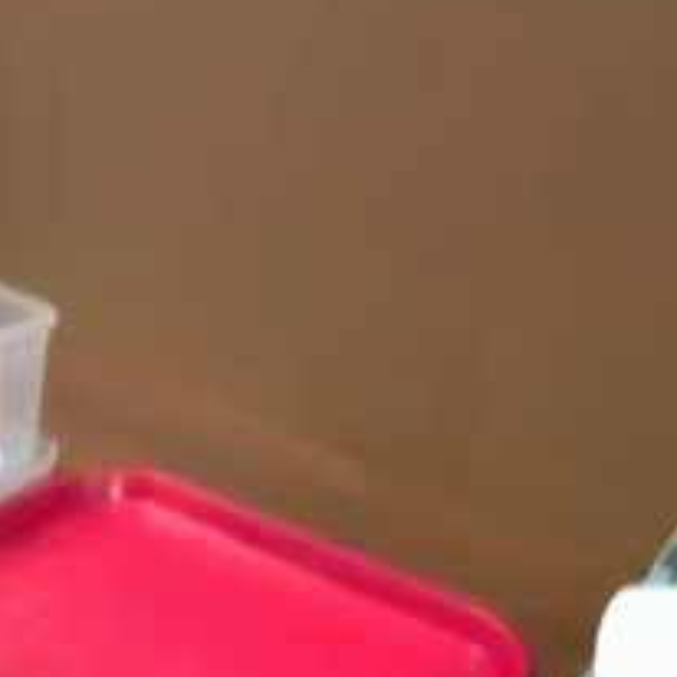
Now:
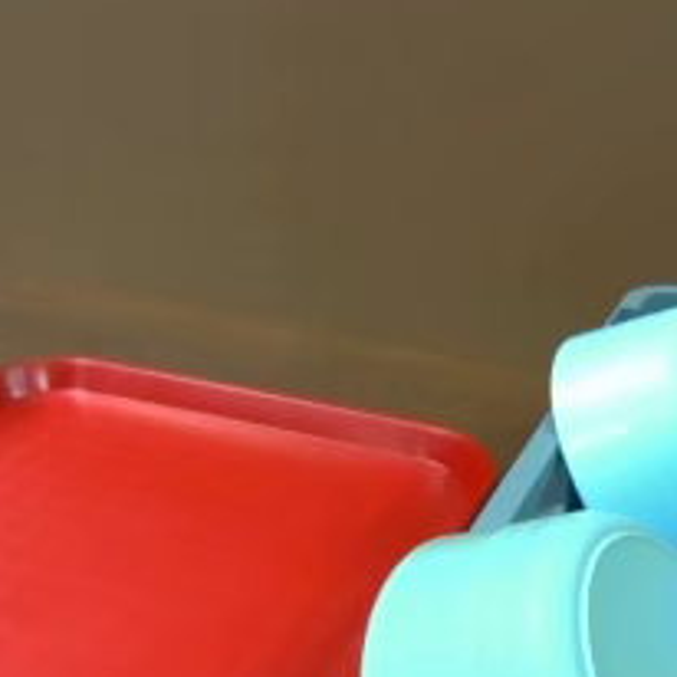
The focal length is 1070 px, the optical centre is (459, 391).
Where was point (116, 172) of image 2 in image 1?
[217, 288]
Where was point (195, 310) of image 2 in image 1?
[266, 428]
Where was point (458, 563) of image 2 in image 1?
out of view
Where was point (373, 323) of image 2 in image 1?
[432, 476]
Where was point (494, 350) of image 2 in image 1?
[543, 524]
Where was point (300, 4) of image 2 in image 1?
[417, 177]
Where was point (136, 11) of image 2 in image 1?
[264, 150]
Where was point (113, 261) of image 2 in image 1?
[198, 367]
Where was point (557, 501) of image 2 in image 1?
out of view
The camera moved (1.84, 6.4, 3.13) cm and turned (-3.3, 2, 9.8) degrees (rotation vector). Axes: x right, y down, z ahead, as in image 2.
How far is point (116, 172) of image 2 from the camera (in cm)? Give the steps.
In image 1: (217, 288)
Lens distortion: small
Corrected for the turn = (217, 288) rotated by (3.3, -2, -9.8) degrees = (156, 271)
Disparity in y = 271 - 172 = 99 px
Pixels from centre = 271 - 391 = -120 px
Depth = (focal length × move down - pixels from centre × move ahead) / disparity = (1070 × 6.4 - (-120) × 3.13) / 99 = (6848 - (-375.6)) / 99 = 7223.6 / 99 = 73.0 cm
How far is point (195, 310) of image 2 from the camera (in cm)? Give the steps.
In image 1: (266, 428)
Lens distortion: small
Corrected for the turn = (266, 428) rotated by (3.3, -2, -9.8) degrees = (232, 402)
Disparity in y = 402 - 310 = 92 px
Pixels from centre = 402 - 391 = 11 px
Depth = (focal length × move down - pixels from centre × move ahead) / disparity = (1070 × 6.4 - 11 × 3.13) / 92 = (6848 - 34.43) / 92 = 6813.57 / 92 = 74.1 cm
